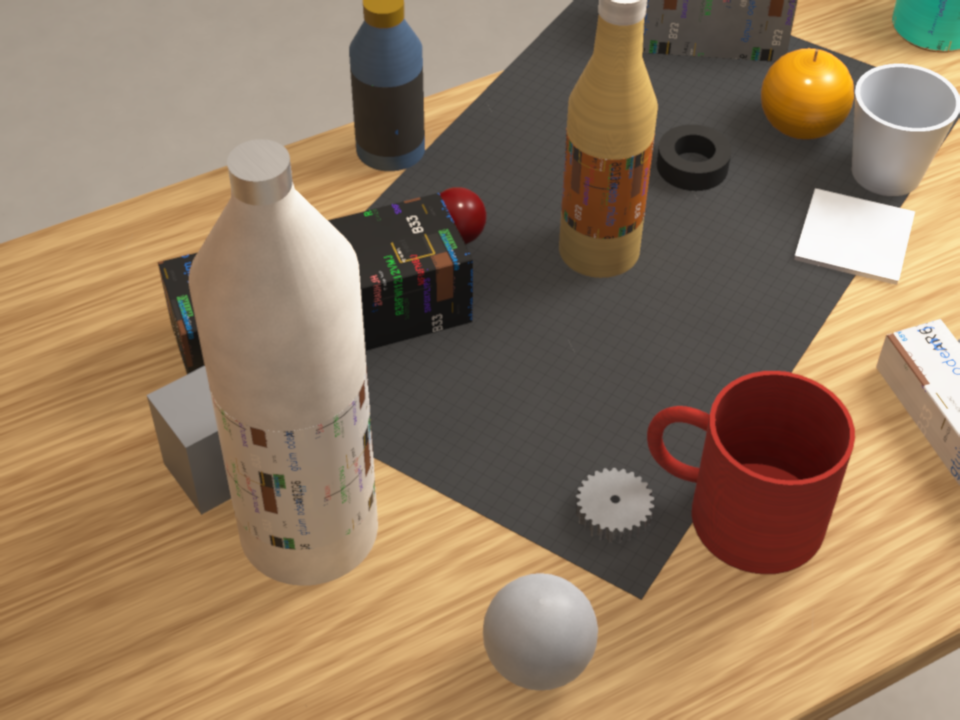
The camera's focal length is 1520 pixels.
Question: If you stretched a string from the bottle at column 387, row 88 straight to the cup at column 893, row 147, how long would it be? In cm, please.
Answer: About 37.6 centimetres.

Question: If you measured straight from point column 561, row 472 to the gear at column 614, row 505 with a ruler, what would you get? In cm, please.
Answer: About 4.9 centimetres.

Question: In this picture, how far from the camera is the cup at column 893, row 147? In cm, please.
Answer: About 112.3 centimetres.

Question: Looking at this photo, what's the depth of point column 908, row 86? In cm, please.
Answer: About 116.1 centimetres.

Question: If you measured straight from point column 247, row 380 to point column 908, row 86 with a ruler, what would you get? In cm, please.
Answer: About 62.1 centimetres.

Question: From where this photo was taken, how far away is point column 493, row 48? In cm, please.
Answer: About 257.1 centimetres.

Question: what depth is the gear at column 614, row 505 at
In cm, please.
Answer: About 96.3 centimetres.

